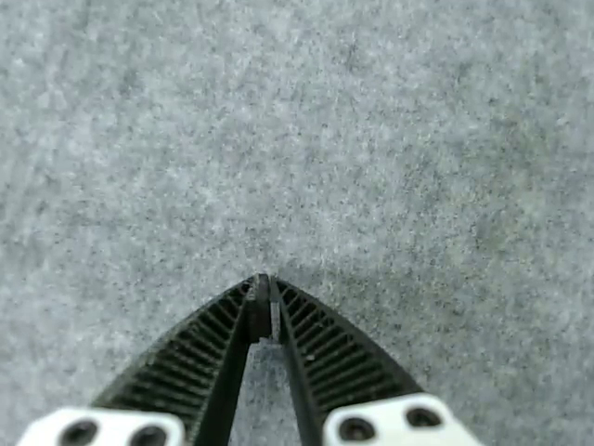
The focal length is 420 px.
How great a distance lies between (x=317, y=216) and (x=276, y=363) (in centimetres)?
4.7

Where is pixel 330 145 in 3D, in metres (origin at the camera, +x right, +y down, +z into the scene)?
(0.015, -0.024, 0.137)

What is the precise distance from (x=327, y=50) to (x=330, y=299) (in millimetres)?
82

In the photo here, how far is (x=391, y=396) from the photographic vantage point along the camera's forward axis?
7.8 centimetres

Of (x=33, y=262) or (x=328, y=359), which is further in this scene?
(x=33, y=262)

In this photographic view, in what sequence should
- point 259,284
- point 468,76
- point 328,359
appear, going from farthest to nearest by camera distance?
point 468,76, point 259,284, point 328,359

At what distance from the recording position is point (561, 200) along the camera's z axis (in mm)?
139

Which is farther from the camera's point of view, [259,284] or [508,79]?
[508,79]

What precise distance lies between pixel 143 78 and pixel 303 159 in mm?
58

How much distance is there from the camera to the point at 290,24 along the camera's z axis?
14.1 centimetres

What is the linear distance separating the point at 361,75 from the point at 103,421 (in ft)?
0.395

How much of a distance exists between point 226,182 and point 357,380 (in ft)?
0.247

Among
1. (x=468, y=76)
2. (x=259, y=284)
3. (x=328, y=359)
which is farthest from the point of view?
(x=468, y=76)

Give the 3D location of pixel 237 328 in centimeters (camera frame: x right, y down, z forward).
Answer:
(-1.2, 2.6, 10.2)

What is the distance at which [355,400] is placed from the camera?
7.8 cm

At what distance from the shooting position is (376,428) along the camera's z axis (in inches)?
2.71

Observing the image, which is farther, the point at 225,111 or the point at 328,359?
the point at 225,111

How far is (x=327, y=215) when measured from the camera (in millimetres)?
135

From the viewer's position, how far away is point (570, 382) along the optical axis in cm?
13.4

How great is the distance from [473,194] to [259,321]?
0.081m

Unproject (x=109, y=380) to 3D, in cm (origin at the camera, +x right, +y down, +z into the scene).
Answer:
(-5.3, 4.9, 12.8)

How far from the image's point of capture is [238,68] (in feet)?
0.456

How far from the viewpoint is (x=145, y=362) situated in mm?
88
